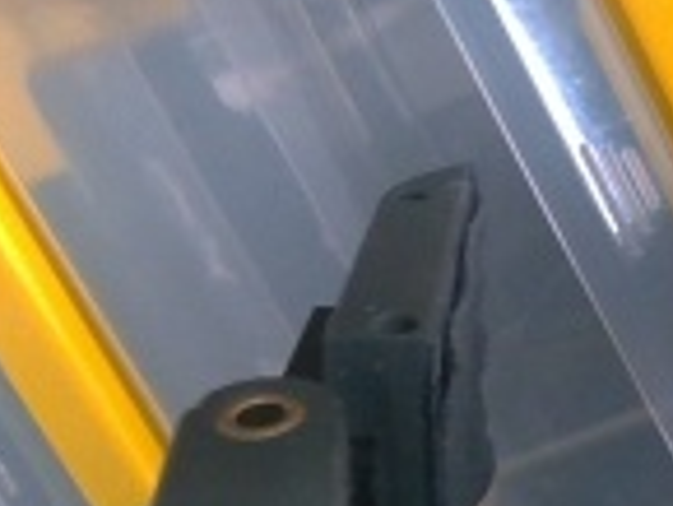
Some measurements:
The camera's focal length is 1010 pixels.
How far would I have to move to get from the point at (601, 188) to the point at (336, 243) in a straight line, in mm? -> 36 millimetres
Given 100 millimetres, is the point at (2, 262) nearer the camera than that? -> no
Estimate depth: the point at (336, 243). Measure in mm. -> 125 millimetres
